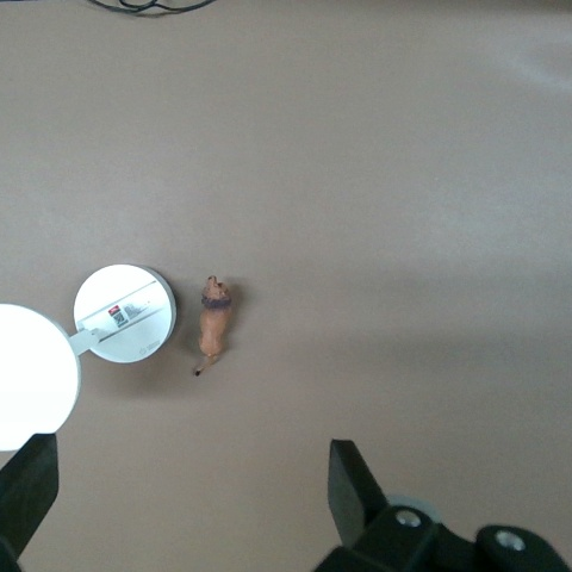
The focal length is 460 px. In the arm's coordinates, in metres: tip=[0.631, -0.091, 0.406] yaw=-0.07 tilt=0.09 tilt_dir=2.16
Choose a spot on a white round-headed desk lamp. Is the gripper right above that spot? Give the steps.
White round-headed desk lamp: at (2, 364)
Where the gripper would land: (233, 335)
Gap right in the picture ≈ -0.175 m
Gap up in the picture ≈ 0.005 m (measured parallel to the ground, though from here the point appears below the landing spot)
Picture right, in the arm's axes = (cos(yaw), sin(yaw)) = (cos(-0.07), sin(-0.07)) = (0.998, -0.070)
Picture up, in the arm's axes = (-sin(yaw), cos(yaw)) = (0.070, 0.998)
Move = gap right × picture right + gap up × picture up = -0.175 × (0.998, -0.070) + 0.005 × (0.070, 0.998) = (-0.174, 0.017) m
New position = tip + move = (0.631, -0.091) + (-0.174, 0.017) = (0.457, -0.074) m
Distance to move = √((-0.174)² + 0.017²) = 0.175 m
Lined up (within 0.02 m)? 0.175 ≥ 0.02, so no
